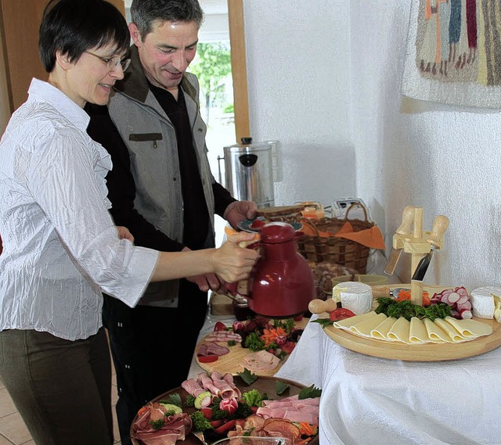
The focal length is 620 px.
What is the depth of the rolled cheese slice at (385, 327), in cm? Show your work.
Opposite edges: (387, 317), (377, 339)
Physical size ≈ 3.3 cm
Size in the image = √((387 - 377)² + (339 - 317)²) = 24 px
Distance = focal length × physical size / size in the image = 620 × 3.3 / 24 = 85.2 cm
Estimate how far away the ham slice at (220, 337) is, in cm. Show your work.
Opposite edges: (204, 337), (241, 339)
Physical size ≈ 8.8 cm
Size in the image = √((241 - 204)² + (339 - 337)²) = 37 px
Distance = focal length × physical size / size in the image = 620 × 8.8 / 37 = 147.5 cm
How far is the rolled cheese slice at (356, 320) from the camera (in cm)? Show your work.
Opposite edges: (334, 327), (376, 314)
Physical size ≈ 6.2 cm
Size in the image = √((376 - 334)² + (327 - 314)²) = 44 px
Distance = focal length × physical size / size in the image = 620 × 6.2 / 44 = 87.4 cm
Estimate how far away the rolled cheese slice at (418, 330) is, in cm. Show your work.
Opposite edges: (415, 317), (415, 343)
Physical size ≈ 3.5 cm
Size in the image = 343 - 317 = 26 px
Distance = focal length × physical size / size in the image = 620 × 3.5 / 26 = 83.5 cm
